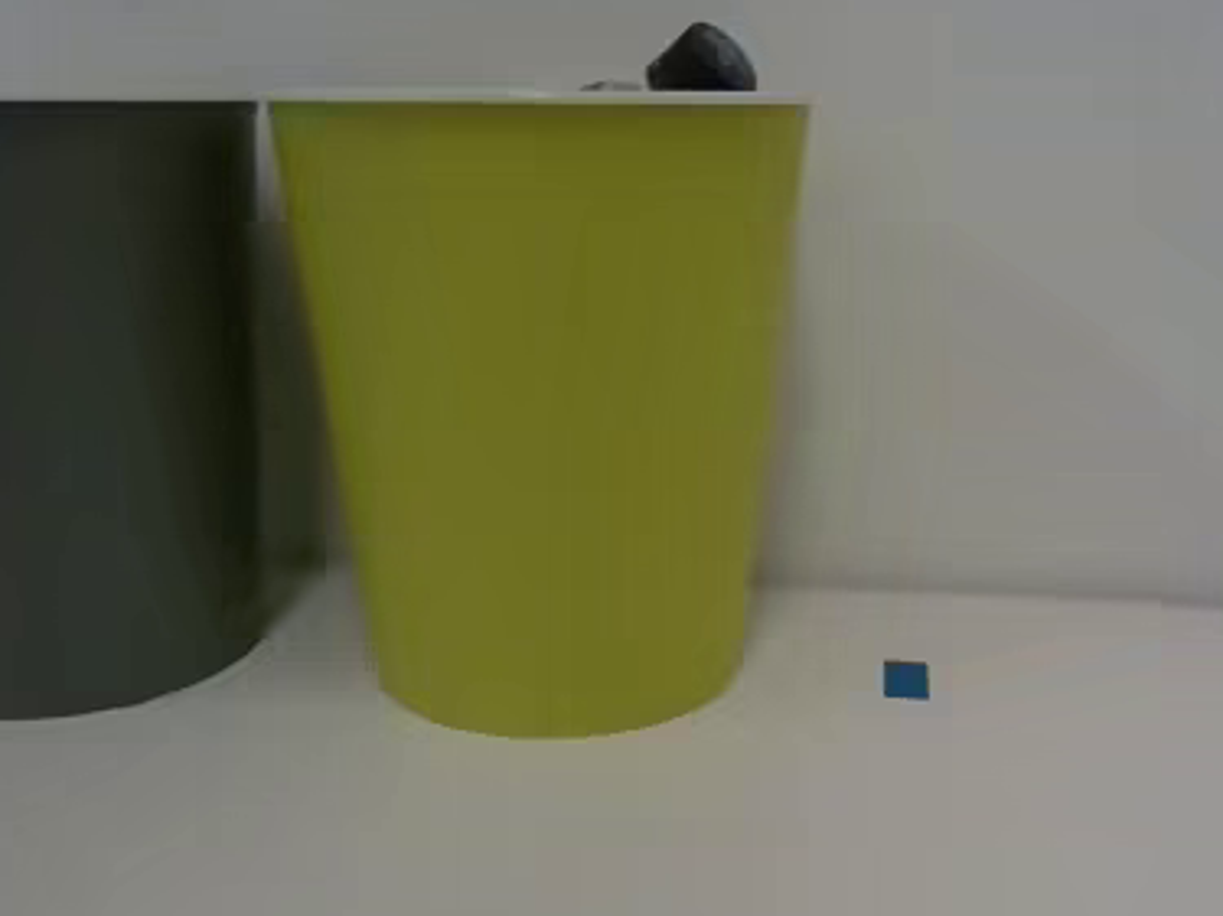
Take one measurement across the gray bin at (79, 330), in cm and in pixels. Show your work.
True size ≈ 22.7 cm
Edges: (84, 105), (84, 709)
Size in pixels = 709 - 105 = 604 px
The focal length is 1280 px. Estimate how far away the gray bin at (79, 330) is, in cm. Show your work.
Distance from the camera = focal length × true size / size in pixels = 1280 × 22.7 / 604 = 48.1 cm
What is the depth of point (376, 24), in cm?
56.1
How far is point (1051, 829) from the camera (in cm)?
44.0
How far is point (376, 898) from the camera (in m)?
0.40
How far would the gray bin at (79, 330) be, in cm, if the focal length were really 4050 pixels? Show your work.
Distance from the camera = focal length × true size / size in pixels = 4050 × 22.7 / 604 = 152.2 cm
